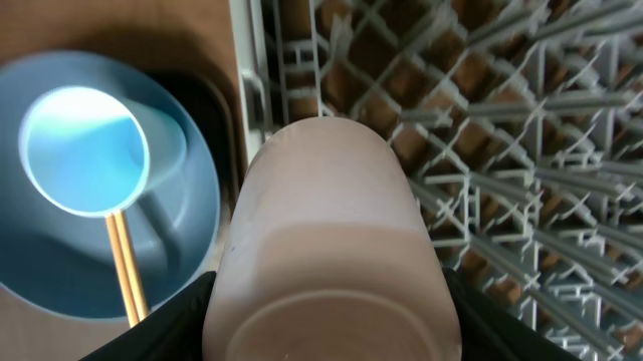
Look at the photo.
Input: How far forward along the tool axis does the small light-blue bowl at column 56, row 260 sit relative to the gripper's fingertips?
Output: Around 150 millimeters to go.
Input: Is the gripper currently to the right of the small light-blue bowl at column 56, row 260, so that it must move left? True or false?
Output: true
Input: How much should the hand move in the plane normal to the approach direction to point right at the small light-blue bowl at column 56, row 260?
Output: You'd move 226 millimeters left and 108 millimeters down.
